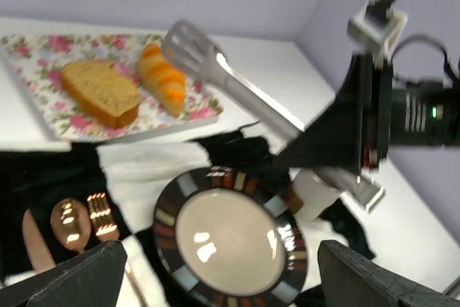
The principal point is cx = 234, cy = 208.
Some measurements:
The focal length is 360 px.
Compute the position of the chunky golden-brown toy slice relative to the camera in centimeters. Axis convention: x right, y down, z forward.
(-19.0, -16.8, 52.2)

Relative to the camera, what is the 3D location of the ribbed orange toy croissant? Give three values in centimeters along the axes x right, y down, z forward.
(-11.2, -20.9, 58.2)

